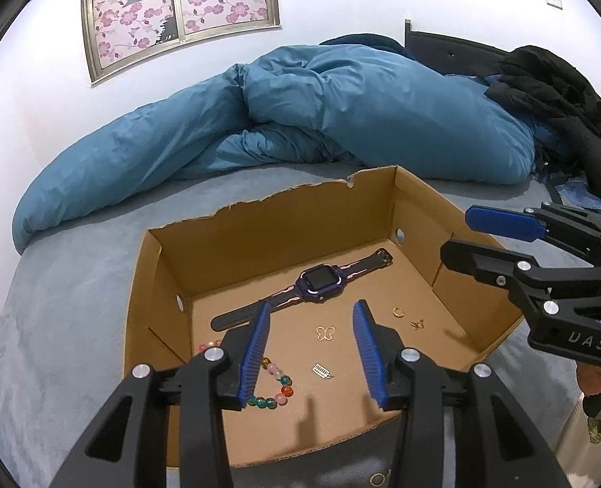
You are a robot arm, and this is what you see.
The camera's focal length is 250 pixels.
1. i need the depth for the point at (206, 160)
The camera is 21 in from the point at (206, 160).
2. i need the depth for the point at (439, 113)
The camera is 13 in from the point at (439, 113).
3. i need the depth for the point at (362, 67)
The camera is 14 in from the point at (362, 67).
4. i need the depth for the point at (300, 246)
The camera is 12 in from the point at (300, 246).
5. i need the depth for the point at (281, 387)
The camera is 8 in from the point at (281, 387).
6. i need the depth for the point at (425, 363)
The camera is 3 in from the point at (425, 363).
